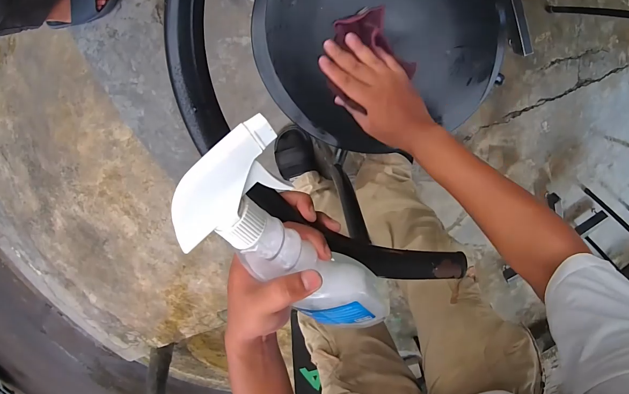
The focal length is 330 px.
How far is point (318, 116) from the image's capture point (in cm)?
64.5

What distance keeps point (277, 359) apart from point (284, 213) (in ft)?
0.52

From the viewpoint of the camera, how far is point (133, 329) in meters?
1.62

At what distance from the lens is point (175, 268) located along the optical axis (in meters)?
1.41

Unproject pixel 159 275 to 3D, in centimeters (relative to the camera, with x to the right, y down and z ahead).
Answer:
(-75.0, 35.9, 141.7)

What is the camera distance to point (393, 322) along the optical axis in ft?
4.64

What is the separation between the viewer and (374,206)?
2.807 ft

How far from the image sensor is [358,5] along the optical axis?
0.56m

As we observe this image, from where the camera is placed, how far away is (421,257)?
13.22 inches

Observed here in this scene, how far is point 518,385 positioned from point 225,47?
96.9 centimetres

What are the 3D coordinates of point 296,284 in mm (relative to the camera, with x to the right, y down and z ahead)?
(-14, 62, 233)

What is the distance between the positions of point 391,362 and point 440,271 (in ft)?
0.99

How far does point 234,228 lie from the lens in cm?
19.5

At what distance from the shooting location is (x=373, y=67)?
1.341 ft

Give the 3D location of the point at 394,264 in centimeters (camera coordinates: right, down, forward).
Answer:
(8.1, 6.9, 32.7)

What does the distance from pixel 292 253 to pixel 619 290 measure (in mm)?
295
